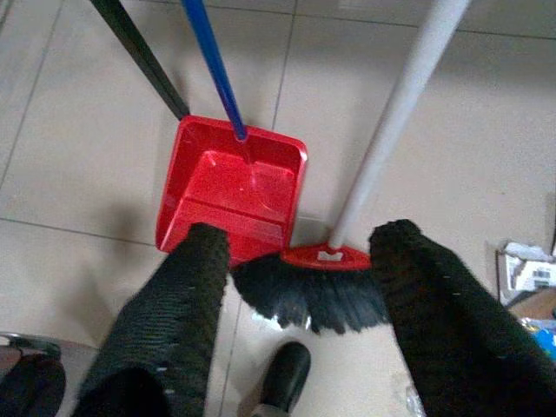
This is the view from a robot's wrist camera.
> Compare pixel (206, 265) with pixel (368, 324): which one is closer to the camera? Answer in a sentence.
Of pixel (206, 265) and pixel (368, 324), the one in front from the camera's view is pixel (206, 265).
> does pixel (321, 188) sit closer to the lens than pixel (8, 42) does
Yes.
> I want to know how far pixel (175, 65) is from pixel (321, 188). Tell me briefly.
Between pixel (175, 65) and pixel (321, 188), the distance is 15.5 in.
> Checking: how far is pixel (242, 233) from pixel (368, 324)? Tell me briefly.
The estimated distance from pixel (368, 324) to pixel (242, 233) is 10.6 in.
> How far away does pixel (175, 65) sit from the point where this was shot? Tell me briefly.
The camera depth at pixel (175, 65) is 28.1 in.
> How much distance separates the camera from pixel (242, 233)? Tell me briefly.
Pixel (242, 233) is at a depth of 25.0 in.
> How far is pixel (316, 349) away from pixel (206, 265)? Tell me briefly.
Pixel (316, 349) and pixel (206, 265) sit about 22.8 in from each other.
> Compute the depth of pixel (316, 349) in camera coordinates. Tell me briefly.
The depth of pixel (316, 349) is 23.6 in.
